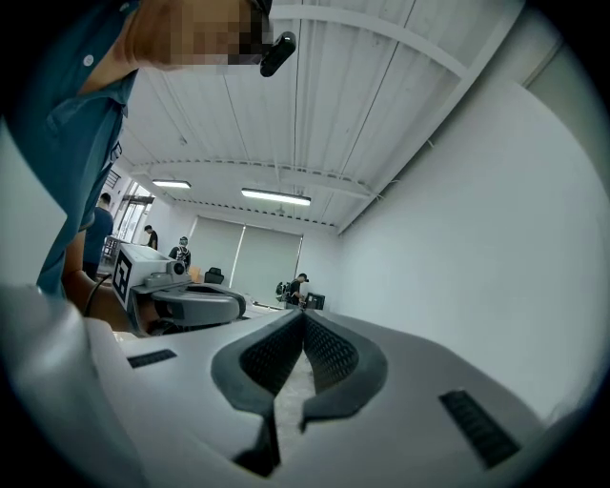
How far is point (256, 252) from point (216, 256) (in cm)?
117.4

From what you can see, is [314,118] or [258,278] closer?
[314,118]

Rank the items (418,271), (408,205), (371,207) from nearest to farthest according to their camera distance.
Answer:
(418,271)
(408,205)
(371,207)

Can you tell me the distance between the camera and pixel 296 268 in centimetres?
359.7

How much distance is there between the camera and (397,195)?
157.2 centimetres

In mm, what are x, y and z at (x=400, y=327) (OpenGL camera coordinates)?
(889, -821, -1099)

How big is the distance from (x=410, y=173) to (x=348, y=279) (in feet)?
7.040

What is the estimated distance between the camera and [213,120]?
1238 mm

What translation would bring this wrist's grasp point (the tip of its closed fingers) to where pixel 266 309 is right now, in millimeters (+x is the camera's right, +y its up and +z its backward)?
(-1017, -1673, -3245)

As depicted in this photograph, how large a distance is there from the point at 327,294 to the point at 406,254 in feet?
8.210

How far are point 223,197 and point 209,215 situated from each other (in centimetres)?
99.4

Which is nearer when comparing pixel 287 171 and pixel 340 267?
pixel 287 171

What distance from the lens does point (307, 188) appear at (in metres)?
2.428

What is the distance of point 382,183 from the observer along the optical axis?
167.7cm

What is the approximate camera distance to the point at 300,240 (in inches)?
152.55

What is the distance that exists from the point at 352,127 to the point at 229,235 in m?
3.816

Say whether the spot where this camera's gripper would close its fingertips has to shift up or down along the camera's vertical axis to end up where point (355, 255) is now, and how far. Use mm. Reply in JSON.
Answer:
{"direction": "down", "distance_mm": 236}

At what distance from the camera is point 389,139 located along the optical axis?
4.057ft

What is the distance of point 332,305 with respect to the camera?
3.402 m

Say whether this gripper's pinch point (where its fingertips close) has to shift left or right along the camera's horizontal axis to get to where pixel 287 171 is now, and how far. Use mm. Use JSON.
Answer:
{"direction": "left", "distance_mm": 286}

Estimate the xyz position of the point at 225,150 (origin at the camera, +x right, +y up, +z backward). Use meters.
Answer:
(-1.182, 1.318, -1.714)

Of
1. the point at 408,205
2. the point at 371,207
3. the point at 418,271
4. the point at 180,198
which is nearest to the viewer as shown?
the point at 418,271

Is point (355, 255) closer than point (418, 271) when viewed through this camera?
No

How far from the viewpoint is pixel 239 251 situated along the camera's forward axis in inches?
145.49

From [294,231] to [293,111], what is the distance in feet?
9.294

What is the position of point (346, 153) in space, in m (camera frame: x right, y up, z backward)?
(0.491, 1.085, -1.596)

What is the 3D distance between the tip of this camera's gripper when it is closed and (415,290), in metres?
1.428
